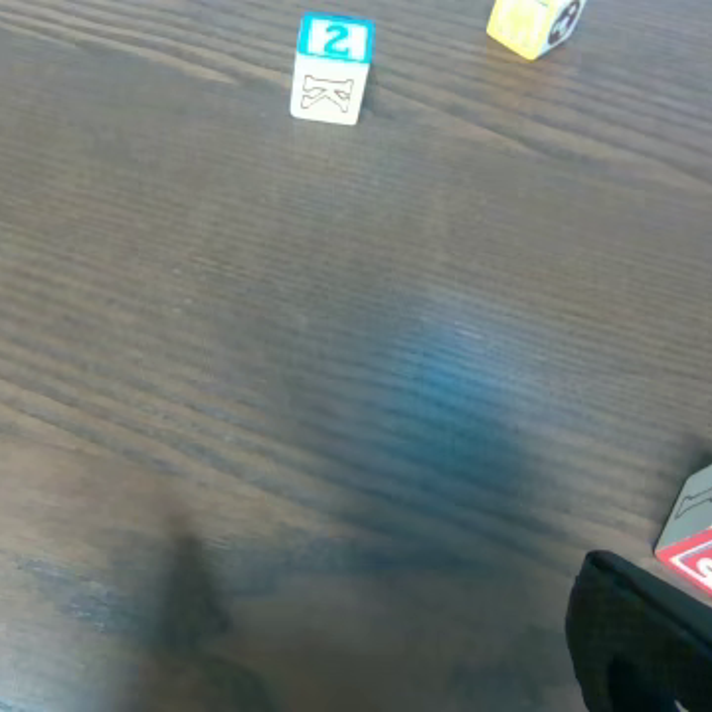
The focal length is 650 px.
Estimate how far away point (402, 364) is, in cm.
21.8
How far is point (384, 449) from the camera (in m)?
0.20
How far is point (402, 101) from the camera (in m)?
0.29
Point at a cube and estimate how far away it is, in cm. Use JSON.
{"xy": [534, 30], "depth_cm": 29.7}
